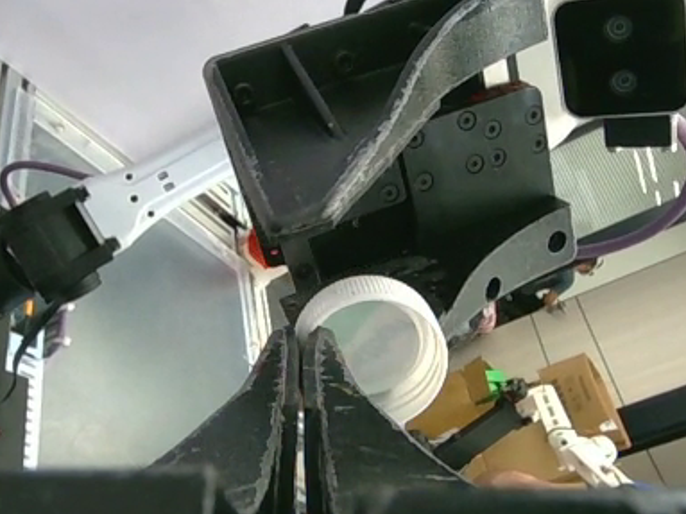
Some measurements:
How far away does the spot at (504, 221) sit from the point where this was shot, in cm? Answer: Roughly 23.1 cm.
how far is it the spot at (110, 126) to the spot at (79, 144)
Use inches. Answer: Roughly 1.9 in.
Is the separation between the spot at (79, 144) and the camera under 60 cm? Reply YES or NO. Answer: NO.
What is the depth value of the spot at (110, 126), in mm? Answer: Roughly 882 mm.
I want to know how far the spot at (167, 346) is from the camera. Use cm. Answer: Roughly 84.8 cm.
